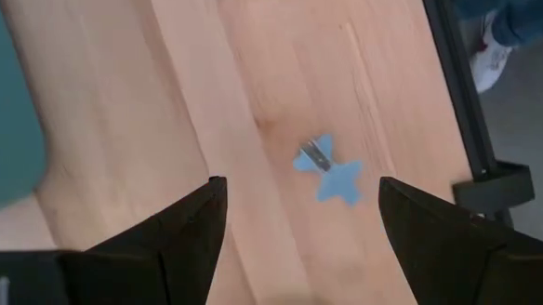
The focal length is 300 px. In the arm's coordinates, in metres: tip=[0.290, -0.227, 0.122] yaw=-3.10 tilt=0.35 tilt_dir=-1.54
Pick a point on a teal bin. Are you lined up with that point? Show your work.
Teal bin: pixel (10, 134)
Spot straight below the gripper: (291, 165)
Error right in the image ≈ -0.214 m
Error up in the image ≈ 0.026 m
Image right, in the arm's axes = (cos(yaw), sin(yaw)) = (cos(-3.10), sin(-3.10)) = (-0.999, -0.042)
Image up, in the arm's axes = (-sin(yaw), cos(yaw)) = (0.042, -0.999)
Move = error right * image right + error up * image up = -0.214 * (-0.999, -0.042) + 0.026 * (0.042, -0.999) = (0.215, -0.017) m
Target = tip + move = (0.290, -0.227) + (0.215, -0.017) = (0.505, -0.244) m
Length of the move = sqrt(0.215^2 + (-0.017)^2) = 0.216 m
Lined up (within 0.02 m)? 0.216 >= 0.02, so no
